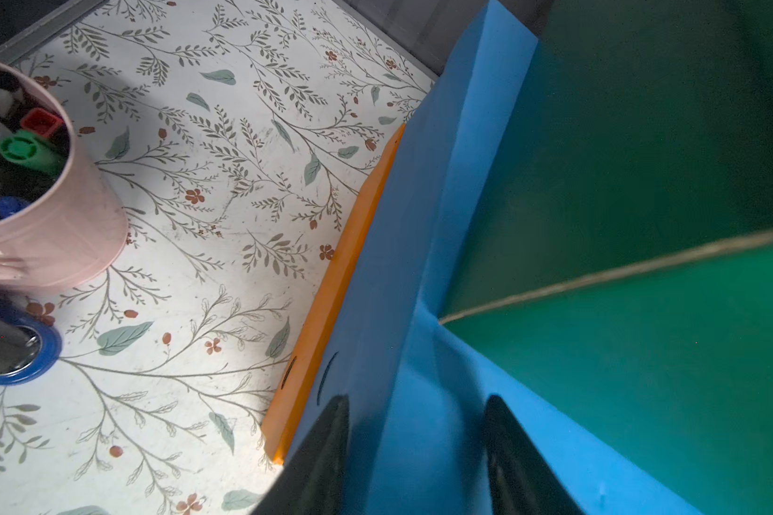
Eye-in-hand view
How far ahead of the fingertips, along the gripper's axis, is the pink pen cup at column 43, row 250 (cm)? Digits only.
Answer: 9.2
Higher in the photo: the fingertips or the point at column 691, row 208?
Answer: the point at column 691, row 208
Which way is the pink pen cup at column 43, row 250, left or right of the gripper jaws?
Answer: left
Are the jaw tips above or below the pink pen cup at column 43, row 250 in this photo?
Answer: below
